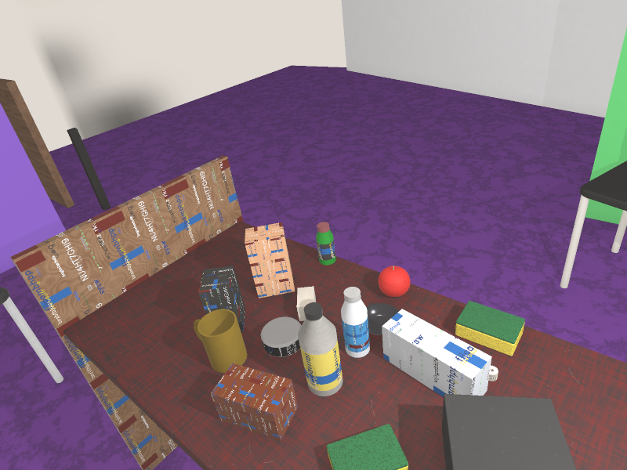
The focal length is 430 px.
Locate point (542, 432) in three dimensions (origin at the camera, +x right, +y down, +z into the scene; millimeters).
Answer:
(304, 262, 566)

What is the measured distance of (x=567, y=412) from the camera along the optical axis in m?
0.678

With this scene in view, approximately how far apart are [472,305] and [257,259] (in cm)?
46.3

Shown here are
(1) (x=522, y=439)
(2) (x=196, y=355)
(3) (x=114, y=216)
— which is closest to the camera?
(1) (x=522, y=439)

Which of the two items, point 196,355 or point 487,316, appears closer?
point 487,316

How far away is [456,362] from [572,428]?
19.6 cm

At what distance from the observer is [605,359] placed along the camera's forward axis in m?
0.752

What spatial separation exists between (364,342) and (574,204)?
2033mm

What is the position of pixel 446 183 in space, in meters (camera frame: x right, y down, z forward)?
(0.839, -0.324, 2.693)

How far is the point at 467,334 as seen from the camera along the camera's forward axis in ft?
2.685

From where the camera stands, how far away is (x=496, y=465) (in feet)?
1.764

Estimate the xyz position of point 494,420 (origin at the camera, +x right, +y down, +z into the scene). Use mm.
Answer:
(249, 256, 589)

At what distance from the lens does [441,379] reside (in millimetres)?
709

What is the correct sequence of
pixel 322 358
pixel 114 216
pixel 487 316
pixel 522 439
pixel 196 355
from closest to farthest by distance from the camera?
1. pixel 522 439
2. pixel 322 358
3. pixel 487 316
4. pixel 196 355
5. pixel 114 216

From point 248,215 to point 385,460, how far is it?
7.091 feet

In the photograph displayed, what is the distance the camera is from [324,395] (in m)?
0.758

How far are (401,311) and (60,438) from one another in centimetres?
136.5

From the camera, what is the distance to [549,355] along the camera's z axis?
0.773 meters

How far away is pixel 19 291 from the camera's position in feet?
7.455

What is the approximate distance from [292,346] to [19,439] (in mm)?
1283

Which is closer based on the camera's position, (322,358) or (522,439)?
(522,439)

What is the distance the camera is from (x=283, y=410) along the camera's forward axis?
0.693 meters

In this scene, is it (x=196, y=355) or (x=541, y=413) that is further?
(x=196, y=355)
